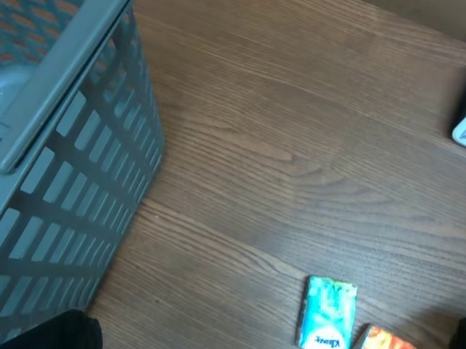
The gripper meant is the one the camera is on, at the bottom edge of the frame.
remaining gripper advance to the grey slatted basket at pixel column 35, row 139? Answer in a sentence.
Counting only the direction the gripper points, the grey slatted basket is ahead of the jaw tips by 0.087 metres.
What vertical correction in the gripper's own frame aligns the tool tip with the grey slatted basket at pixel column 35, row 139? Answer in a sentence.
The up/down move of the end effector in its own frame that lines it up with the grey slatted basket at pixel column 35, row 139 is 0.026 metres up.
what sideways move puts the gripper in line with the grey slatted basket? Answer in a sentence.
To be in line with the grey slatted basket, the fingertips should slide 0.103 metres left.
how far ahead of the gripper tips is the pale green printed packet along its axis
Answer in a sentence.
Counting only the direction the gripper points, the pale green printed packet is ahead of the jaw tips by 0.231 metres.
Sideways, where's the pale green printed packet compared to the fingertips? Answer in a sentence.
The left-right offset of the pale green printed packet with respect to the end effector is 0.061 metres right.
